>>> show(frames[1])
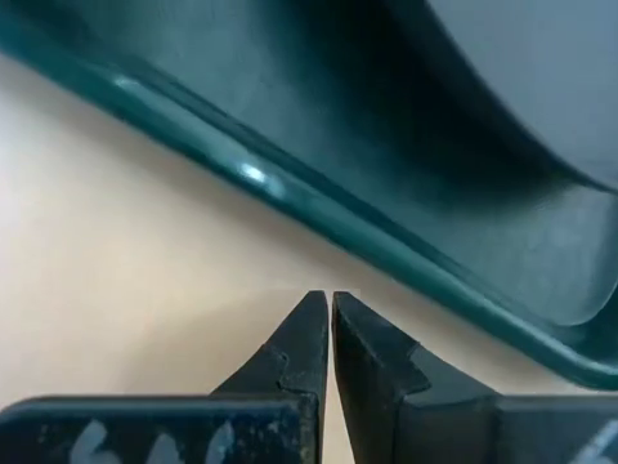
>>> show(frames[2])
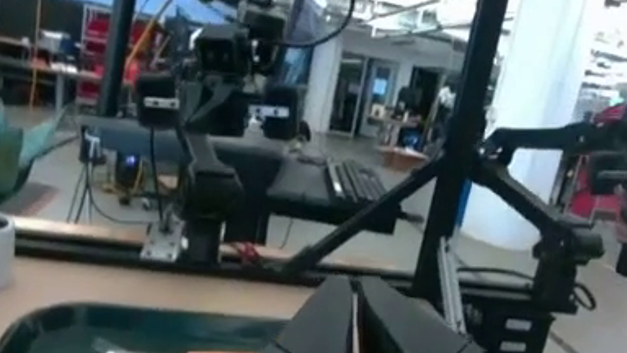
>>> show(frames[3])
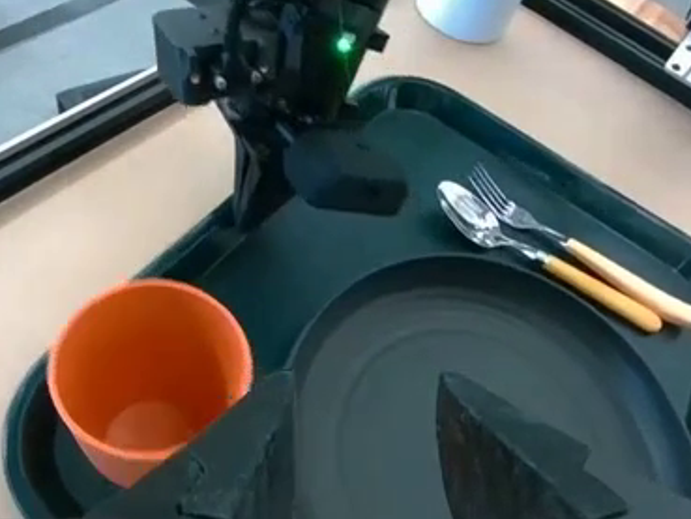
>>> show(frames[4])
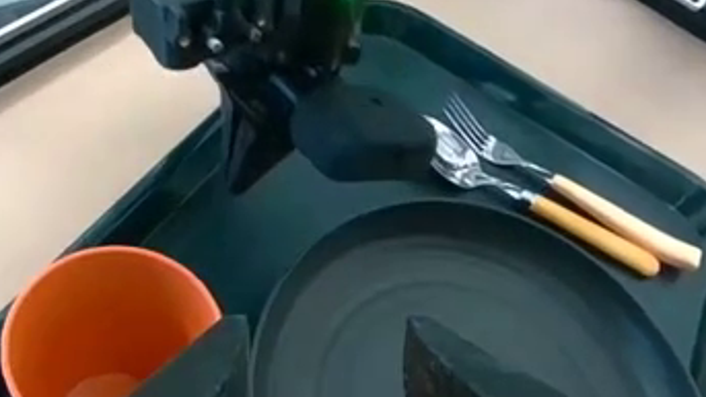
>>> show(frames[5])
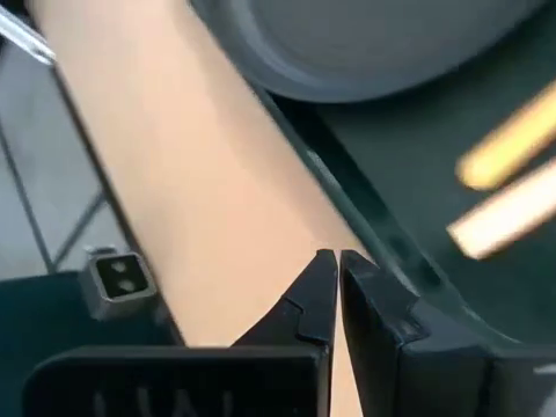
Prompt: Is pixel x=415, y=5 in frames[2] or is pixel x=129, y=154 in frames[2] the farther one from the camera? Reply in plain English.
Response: Pixel x=415, y=5 in frames[2] is further away.

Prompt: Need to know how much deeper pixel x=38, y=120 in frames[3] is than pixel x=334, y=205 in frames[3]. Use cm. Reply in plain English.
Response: Pixel x=38, y=120 in frames[3] is 121.1 centimetres farther back.

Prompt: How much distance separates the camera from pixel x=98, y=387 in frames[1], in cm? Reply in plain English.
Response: It's 10.7 centimetres away.

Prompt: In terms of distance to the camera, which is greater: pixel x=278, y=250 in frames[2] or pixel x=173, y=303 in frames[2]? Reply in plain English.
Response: Pixel x=278, y=250 in frames[2] is the more distant one.

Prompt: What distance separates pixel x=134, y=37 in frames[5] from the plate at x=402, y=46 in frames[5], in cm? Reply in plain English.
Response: About 28.5 centimetres, straight-line.

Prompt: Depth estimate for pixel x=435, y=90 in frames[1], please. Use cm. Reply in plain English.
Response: 15.8 centimetres from the camera.

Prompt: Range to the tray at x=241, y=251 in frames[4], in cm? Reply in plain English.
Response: The depth is 39.3 centimetres.

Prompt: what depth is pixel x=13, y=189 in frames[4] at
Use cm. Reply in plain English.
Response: 36.7 centimetres from the camera.

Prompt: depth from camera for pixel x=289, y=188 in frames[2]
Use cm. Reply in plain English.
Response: 121.3 centimetres or so.

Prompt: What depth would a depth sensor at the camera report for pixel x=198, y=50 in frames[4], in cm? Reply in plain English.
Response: Close to 28.5 centimetres.

